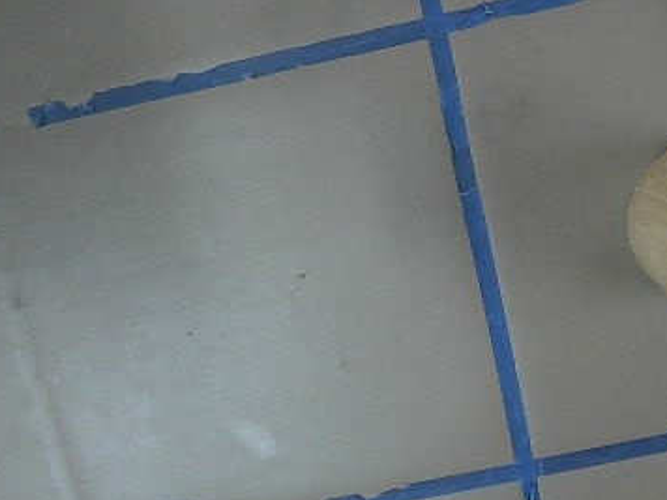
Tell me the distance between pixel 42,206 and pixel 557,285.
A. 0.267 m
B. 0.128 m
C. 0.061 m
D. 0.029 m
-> A
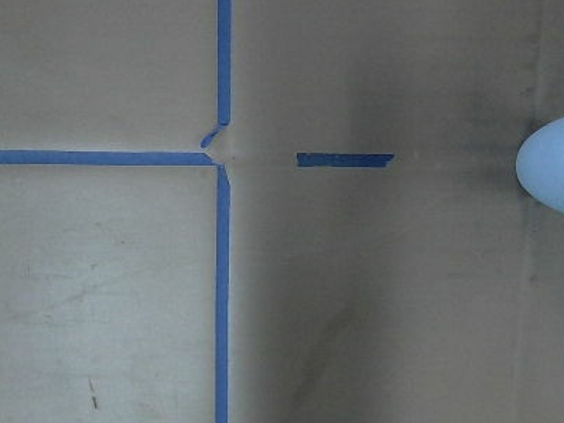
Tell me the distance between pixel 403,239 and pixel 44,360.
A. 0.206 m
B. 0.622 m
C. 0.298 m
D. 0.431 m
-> C
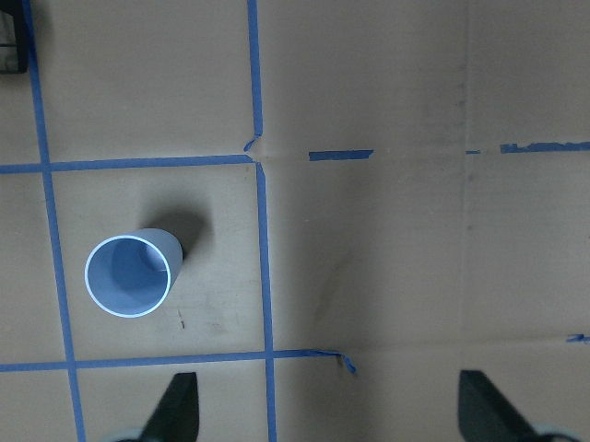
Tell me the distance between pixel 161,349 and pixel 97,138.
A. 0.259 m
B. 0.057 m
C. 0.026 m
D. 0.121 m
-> A
